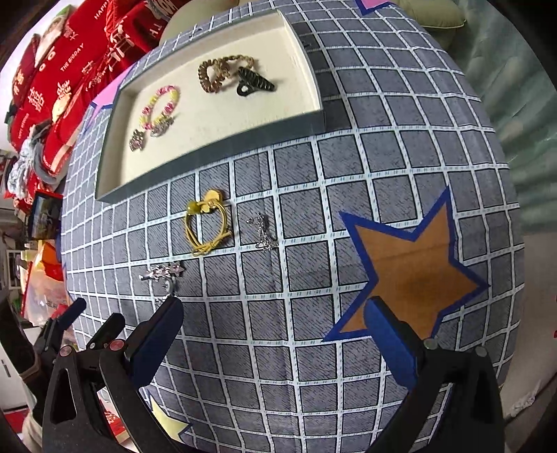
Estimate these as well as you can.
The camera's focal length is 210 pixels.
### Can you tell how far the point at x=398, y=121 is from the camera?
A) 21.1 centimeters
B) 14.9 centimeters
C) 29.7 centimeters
B

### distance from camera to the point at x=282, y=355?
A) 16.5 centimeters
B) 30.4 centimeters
A

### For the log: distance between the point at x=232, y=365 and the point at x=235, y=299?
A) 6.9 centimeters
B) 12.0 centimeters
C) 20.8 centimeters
A

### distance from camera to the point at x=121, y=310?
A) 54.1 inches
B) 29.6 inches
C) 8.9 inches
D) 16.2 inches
C

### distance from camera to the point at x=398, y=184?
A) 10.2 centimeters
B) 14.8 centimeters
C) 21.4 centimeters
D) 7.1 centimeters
B

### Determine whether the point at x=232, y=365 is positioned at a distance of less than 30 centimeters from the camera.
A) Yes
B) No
A

